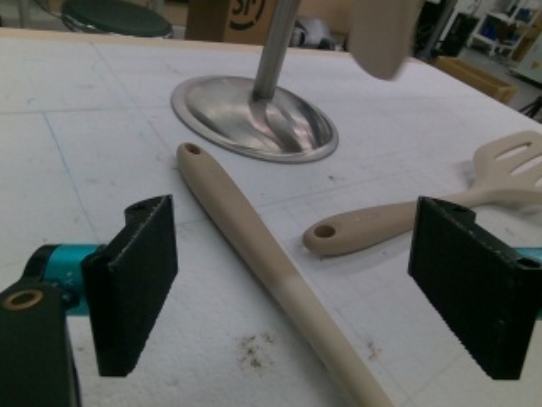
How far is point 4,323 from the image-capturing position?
0.055 metres

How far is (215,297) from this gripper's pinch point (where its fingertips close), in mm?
71

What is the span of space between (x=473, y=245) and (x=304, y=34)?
2517 mm

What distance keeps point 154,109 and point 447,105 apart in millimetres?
410

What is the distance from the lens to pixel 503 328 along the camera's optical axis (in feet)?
0.238

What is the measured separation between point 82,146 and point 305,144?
0.534 feet

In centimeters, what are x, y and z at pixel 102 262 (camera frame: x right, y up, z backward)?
(-3.2, -1.1, -6.8)

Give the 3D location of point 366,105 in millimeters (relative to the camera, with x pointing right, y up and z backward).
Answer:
(108, 111, -420)

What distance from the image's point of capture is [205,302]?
0.164 meters

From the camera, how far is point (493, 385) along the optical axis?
0.174m

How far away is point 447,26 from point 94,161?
4.104 meters

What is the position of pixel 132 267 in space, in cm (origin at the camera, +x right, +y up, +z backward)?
(-2.9, -1.3, -7.5)

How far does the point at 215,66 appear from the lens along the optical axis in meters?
0.385

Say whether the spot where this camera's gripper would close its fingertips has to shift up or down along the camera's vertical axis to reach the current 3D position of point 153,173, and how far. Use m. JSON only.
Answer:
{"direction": "up", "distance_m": 0.025}

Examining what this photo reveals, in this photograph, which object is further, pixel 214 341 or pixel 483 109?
pixel 483 109

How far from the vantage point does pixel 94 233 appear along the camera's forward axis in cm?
17.5

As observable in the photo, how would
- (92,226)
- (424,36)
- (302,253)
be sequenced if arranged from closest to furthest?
(92,226)
(302,253)
(424,36)

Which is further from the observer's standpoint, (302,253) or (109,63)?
(109,63)

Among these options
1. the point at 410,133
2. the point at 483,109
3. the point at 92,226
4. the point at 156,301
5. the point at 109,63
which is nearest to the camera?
the point at 156,301

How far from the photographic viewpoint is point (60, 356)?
49mm

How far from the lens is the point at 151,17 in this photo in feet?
3.750

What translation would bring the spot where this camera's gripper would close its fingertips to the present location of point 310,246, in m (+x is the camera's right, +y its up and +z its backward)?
(0.015, -0.016, -0.085)

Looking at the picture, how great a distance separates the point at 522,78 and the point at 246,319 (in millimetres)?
4808

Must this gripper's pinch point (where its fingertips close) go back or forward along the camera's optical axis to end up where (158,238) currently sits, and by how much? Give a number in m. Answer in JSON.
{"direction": "back", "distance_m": 0.023}

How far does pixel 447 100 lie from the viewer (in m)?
0.533

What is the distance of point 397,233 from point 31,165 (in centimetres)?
21.9

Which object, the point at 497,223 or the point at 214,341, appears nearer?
the point at 214,341
